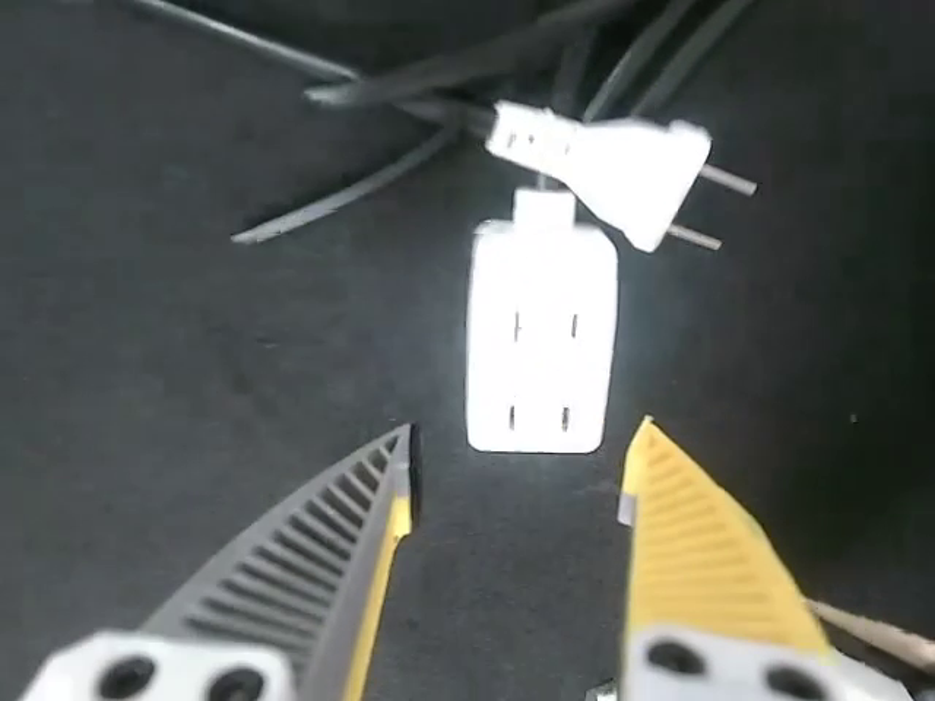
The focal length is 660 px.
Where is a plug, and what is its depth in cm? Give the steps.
Position in the image: (544, 269)
Endpoints: (535, 451), (547, 192)
Apparent size = sqrt((547 - 535)^2 + (451 - 192)^2) = 259 px
Physical size ≈ 5.7 cm
Distance = focal length * physical size / apparent size = 660 * 5.7 / 259 = 14.5 cm
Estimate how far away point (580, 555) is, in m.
0.190
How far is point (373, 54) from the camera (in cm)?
12.9
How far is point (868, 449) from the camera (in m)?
0.173
